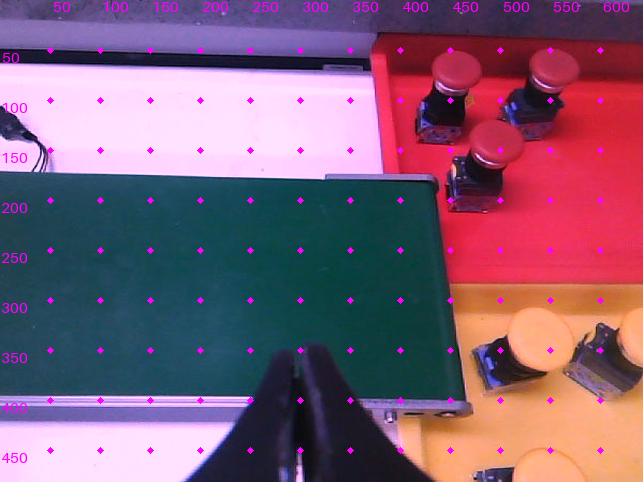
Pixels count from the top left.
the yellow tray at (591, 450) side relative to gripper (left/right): right
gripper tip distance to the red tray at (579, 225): 0.39 m
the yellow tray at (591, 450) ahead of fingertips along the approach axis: 0.18 m
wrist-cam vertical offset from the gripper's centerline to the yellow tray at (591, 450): down by 0.18 m
